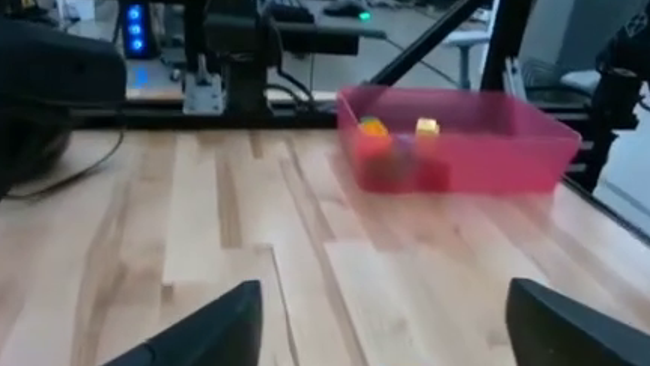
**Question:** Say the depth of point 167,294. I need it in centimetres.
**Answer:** About 34.8 cm

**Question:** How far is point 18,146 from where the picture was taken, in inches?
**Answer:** About 9.1 in

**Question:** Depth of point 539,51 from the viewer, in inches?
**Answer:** About 74.3 in

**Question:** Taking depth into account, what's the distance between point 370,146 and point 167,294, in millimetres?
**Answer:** About 246 mm

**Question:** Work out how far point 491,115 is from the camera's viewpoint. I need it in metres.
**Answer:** About 0.685 m

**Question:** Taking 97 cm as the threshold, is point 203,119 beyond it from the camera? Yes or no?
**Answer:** No

